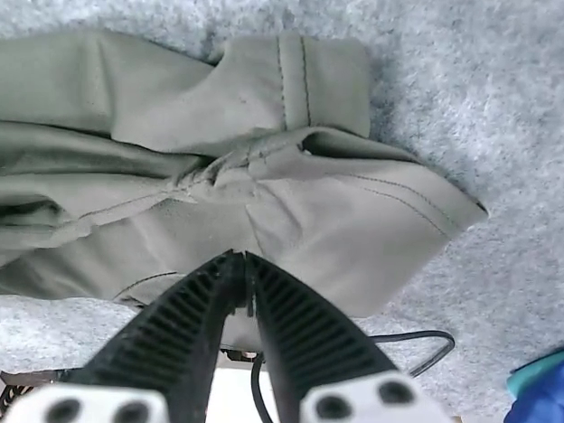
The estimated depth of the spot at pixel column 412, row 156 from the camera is 15.2 cm.
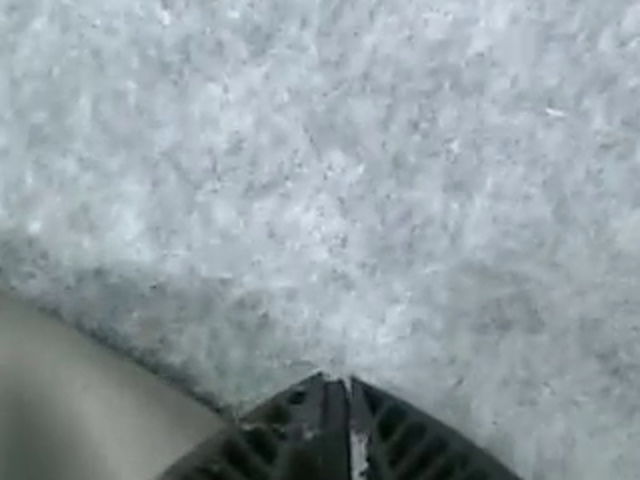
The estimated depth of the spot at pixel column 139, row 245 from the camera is 14.8 cm.
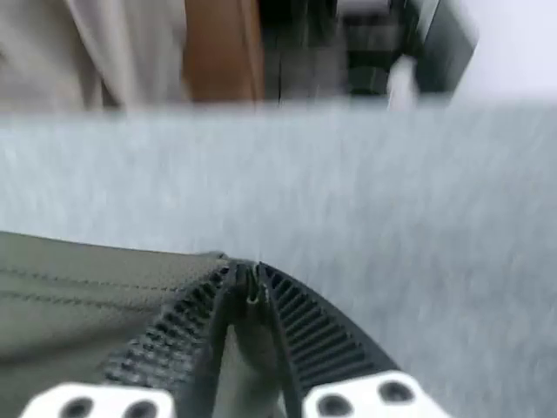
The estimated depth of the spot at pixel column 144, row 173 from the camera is 43.4 cm.
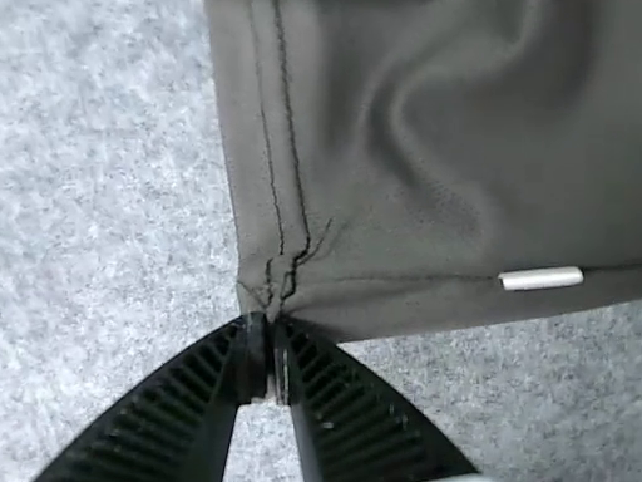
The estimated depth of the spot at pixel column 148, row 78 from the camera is 15.3 cm.
